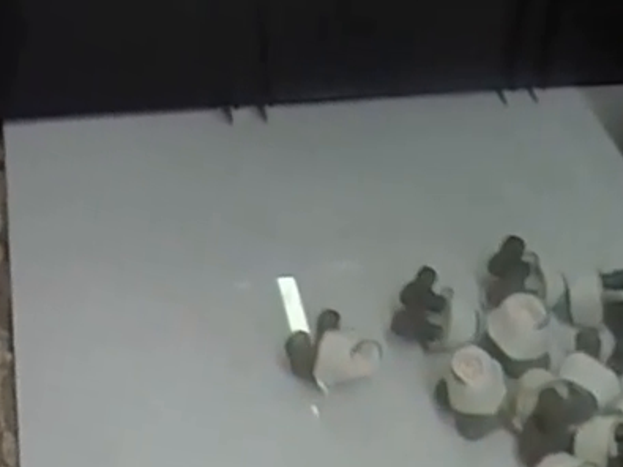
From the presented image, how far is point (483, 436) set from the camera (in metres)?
0.324

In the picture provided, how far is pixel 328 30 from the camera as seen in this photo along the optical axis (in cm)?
42.1

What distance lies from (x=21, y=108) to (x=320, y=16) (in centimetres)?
13.7

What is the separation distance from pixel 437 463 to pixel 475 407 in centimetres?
2.8

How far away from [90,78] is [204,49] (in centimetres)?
5.0

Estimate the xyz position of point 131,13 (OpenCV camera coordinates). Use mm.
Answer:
(-71, -87, 407)

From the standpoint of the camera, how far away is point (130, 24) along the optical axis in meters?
0.413

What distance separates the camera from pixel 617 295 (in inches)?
13.94

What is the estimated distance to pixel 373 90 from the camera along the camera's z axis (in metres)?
0.458

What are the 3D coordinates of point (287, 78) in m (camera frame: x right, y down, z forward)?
(-0.010, -0.070, 0.452)

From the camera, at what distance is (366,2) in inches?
15.82

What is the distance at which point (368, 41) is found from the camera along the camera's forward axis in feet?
1.425

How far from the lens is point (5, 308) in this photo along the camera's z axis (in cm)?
37.7

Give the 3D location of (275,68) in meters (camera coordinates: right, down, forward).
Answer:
(-0.015, -0.074, 0.449)

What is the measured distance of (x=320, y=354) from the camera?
13.04 inches
